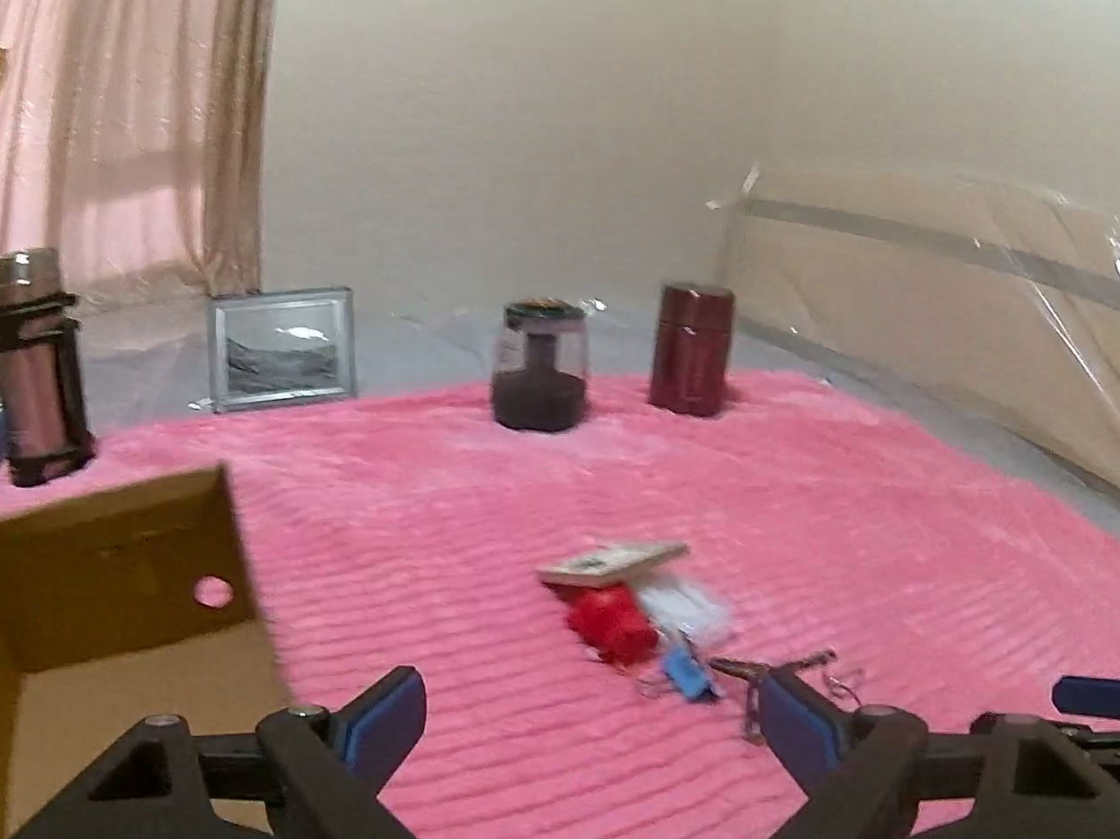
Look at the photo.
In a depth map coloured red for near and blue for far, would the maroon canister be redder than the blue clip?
no
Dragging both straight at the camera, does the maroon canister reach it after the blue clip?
yes
